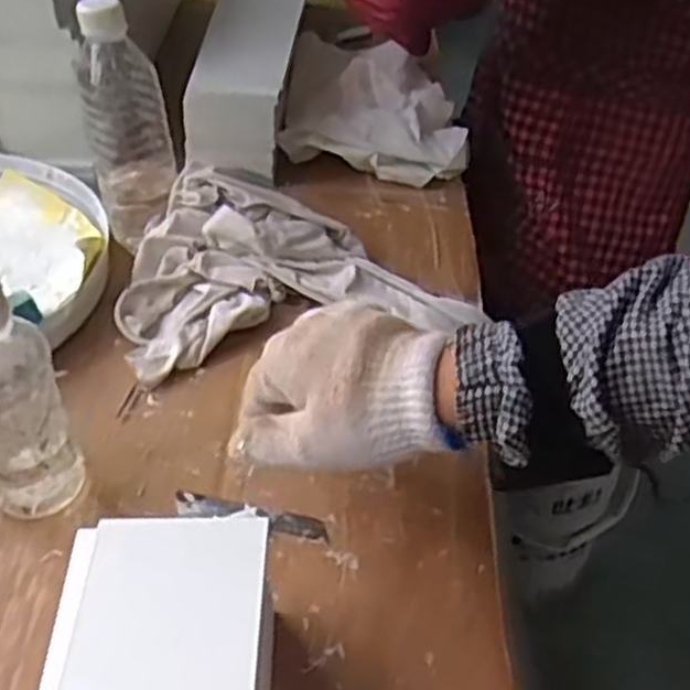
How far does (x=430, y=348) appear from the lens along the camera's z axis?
45.6 cm

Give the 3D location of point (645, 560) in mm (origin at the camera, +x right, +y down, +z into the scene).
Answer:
(518, 370, 1409)

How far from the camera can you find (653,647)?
56.30 inches

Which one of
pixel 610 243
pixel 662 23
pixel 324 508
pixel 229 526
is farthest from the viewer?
pixel 610 243

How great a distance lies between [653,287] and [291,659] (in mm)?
279

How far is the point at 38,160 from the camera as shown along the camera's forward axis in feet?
2.636

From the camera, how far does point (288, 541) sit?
1.725 feet

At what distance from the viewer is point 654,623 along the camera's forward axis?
143.0 centimetres

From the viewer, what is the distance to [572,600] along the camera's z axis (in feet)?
4.676

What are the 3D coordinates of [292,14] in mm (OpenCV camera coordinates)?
(-69, -456, 1174)

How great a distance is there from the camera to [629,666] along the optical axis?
143.6 cm

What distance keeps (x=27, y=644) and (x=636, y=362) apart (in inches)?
14.14

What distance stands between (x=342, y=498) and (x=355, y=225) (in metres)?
0.307

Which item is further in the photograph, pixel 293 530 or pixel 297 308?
pixel 297 308

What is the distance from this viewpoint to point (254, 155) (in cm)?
82.5

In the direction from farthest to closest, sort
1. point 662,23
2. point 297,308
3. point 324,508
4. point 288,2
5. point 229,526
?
point 288,2 > point 662,23 > point 297,308 > point 324,508 > point 229,526

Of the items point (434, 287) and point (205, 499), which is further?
point (434, 287)

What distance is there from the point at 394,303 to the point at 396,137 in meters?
0.273

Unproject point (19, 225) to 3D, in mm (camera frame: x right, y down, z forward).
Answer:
(-271, -100, 735)

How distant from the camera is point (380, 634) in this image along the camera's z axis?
478 millimetres

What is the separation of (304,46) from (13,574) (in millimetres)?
759

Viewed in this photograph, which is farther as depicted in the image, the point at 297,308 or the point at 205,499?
the point at 297,308

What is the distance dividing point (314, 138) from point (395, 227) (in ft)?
0.422
